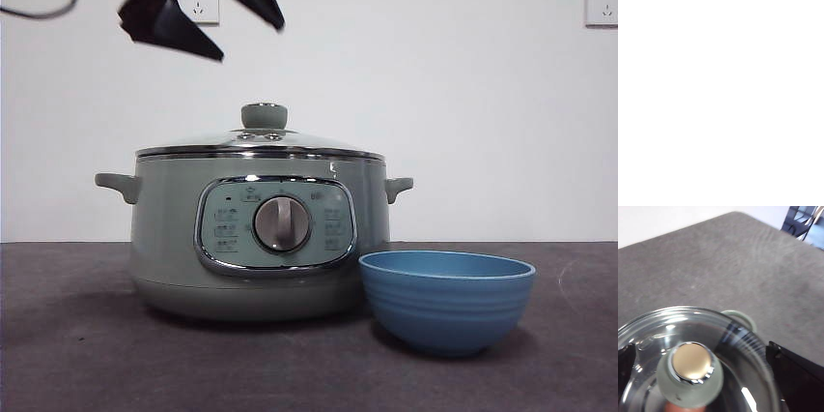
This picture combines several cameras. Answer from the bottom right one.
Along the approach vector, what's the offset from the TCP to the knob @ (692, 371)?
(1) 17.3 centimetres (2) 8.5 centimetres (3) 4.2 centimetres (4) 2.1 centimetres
3
